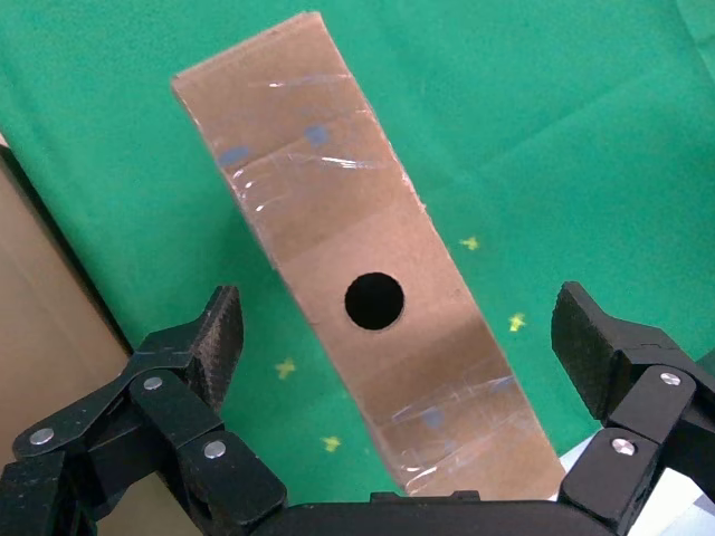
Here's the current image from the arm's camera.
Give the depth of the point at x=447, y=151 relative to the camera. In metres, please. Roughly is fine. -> Approximately 0.40 m.
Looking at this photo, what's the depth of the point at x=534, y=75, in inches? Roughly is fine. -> Approximately 16 in.
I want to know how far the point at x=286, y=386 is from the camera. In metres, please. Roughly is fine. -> Approximately 0.39 m.
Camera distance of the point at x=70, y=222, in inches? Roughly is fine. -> Approximately 13 in.
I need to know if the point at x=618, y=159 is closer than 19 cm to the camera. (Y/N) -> N.
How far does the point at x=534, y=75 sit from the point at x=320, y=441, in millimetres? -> Approximately 360 mm.
